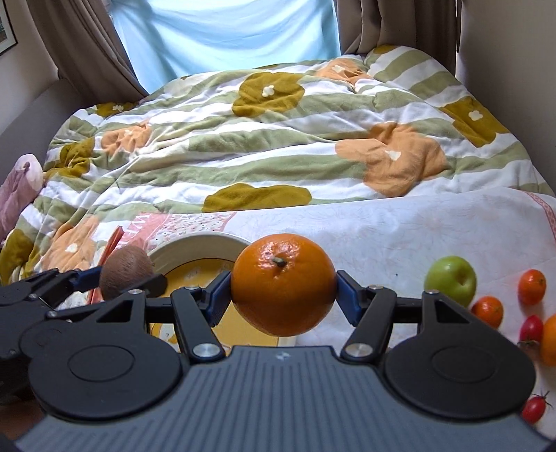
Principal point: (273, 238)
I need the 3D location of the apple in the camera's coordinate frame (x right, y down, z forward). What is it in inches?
[5.6, 2.1, 7.1]
